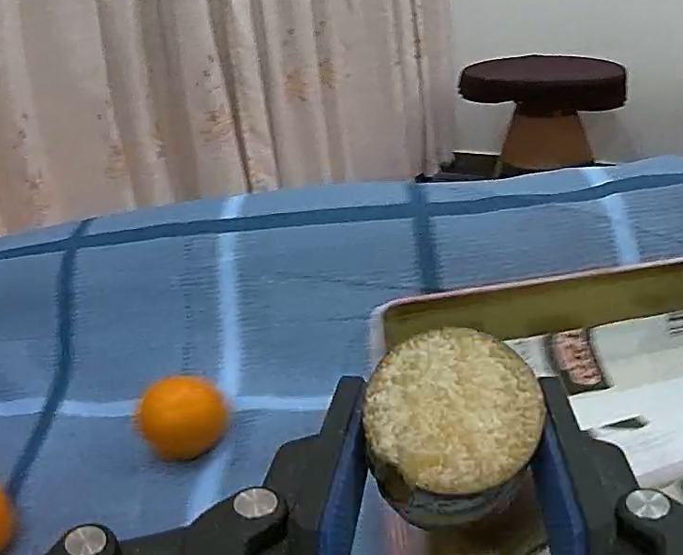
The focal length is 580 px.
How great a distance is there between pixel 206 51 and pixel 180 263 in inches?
43.74

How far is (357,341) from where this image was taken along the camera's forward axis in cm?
28.7

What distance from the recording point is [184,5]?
1195 millimetres

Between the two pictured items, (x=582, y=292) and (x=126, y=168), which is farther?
(x=126, y=168)

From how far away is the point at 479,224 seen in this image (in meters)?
0.298

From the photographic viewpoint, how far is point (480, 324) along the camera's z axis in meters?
0.255

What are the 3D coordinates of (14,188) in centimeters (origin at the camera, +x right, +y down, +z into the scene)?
(-65.7, -16.1, 100.3)

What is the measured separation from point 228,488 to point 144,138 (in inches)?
46.40

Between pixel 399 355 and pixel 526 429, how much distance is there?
2.8 cm

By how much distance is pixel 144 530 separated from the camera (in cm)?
20.7

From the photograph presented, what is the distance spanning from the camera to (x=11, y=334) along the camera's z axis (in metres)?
0.315

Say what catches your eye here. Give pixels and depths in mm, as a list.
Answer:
- blue checked cloth [298, 276]: 301 mm
- pink tin box [625, 290]: 247 mm
- stool [541, 107]: 1867 mm

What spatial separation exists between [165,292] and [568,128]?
191.5cm

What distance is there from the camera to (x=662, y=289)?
24.7cm

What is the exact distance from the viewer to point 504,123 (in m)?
2.461

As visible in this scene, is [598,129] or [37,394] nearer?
[37,394]

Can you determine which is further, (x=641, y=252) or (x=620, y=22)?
(x=620, y=22)

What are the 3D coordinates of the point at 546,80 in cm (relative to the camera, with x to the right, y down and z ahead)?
(68.1, -67.0, 178.3)
